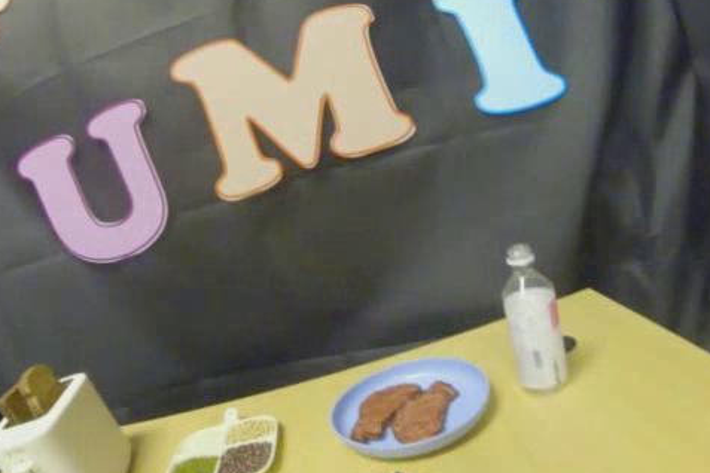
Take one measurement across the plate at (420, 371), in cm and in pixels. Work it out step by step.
Physical size ≈ 20.3 cm
Opposite edges: (334, 430), (489, 388)
Apparent size = sqrt((489 - 334)^2 + (430 - 388)^2) = 161 px
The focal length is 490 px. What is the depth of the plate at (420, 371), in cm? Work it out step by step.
Depth = focal length * physical size / apparent size = 490 * 20.3 / 161 = 61.8 cm
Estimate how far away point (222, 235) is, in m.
0.83
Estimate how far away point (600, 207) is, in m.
0.85
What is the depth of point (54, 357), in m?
0.86
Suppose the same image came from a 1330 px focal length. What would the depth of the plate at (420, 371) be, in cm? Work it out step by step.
Depth = focal length * physical size / apparent size = 1330 * 20.3 / 161 = 167.7 cm
